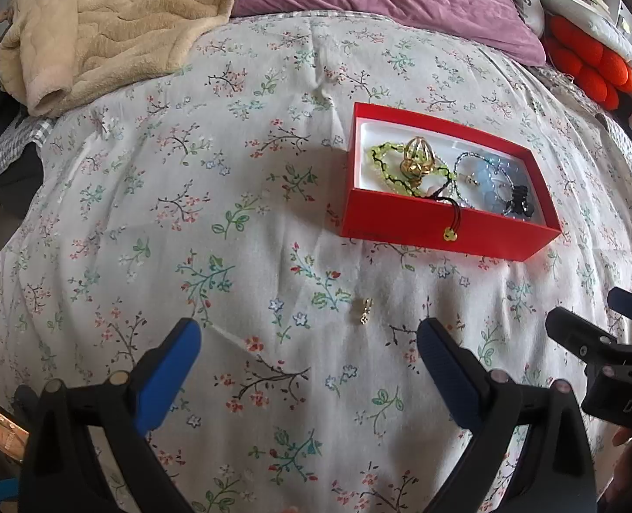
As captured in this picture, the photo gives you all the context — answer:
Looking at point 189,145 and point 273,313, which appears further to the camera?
point 189,145

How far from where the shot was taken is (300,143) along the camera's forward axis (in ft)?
0.759

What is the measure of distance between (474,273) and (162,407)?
0.212m

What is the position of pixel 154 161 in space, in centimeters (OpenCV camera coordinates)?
(-16.6, -9.7, 22.7)

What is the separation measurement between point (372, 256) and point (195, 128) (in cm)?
22.0

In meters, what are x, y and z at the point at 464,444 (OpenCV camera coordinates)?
(0.103, 0.130, 0.129)

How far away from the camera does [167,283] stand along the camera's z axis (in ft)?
0.574

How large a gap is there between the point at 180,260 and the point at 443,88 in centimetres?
36.9

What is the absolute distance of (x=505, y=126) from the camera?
0.864ft

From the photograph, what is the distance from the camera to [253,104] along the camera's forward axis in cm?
26.2

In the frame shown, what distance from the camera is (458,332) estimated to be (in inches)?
6.49

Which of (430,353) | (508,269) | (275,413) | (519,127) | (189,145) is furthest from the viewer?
(519,127)

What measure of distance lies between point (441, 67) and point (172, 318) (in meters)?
0.435

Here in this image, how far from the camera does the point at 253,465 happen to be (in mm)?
123

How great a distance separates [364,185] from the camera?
0.172m

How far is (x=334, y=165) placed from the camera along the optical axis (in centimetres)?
22.6

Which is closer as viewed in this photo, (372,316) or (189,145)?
(372,316)

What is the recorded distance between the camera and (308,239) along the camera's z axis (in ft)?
0.640

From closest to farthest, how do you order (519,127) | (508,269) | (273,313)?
(273,313) < (508,269) < (519,127)

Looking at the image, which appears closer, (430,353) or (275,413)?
(430,353)

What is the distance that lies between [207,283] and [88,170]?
0.277 meters

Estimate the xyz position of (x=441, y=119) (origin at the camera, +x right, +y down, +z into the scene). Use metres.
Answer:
(0.105, -0.112, 0.184)

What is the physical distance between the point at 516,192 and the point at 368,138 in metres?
0.128
